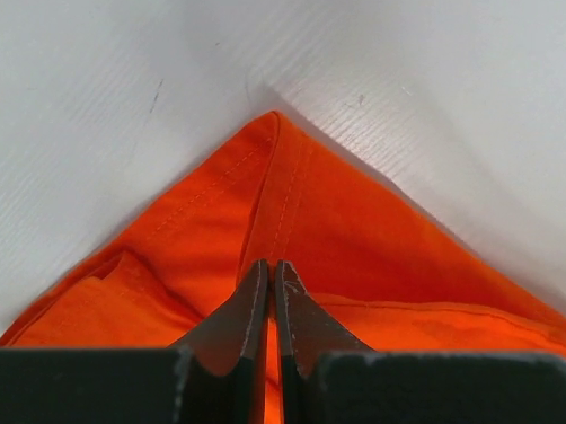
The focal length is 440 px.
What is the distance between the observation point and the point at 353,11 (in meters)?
0.185

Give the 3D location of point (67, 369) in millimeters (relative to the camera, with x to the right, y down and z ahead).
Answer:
(-17, 12, 33)

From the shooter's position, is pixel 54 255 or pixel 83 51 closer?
pixel 83 51

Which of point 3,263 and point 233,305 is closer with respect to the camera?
point 233,305

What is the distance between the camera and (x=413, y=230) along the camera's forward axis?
0.726 ft

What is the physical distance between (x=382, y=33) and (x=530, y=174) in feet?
0.337

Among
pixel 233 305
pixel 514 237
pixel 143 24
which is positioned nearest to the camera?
pixel 233 305

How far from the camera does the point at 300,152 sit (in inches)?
7.96

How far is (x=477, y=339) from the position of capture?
238 millimetres

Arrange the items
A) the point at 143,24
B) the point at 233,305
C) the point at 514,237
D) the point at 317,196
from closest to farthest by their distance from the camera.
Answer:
the point at 233,305 → the point at 143,24 → the point at 317,196 → the point at 514,237

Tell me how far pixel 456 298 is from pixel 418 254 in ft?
0.111

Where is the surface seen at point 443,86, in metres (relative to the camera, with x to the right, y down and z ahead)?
(0.071, -0.056, 0.200)

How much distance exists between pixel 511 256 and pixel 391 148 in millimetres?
94

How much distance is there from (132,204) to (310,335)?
155 mm

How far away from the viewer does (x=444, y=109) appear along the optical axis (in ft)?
0.671

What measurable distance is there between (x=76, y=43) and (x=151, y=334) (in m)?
0.146

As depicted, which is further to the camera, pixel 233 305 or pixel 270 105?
pixel 270 105

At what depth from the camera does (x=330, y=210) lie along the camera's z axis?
21.1 cm

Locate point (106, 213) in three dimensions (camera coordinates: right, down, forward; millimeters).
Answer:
(-87, 1, 216)

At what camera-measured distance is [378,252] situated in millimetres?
219

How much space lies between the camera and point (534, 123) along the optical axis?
0.209m

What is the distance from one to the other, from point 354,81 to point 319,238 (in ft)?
0.240

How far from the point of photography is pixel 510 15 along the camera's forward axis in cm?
18.9
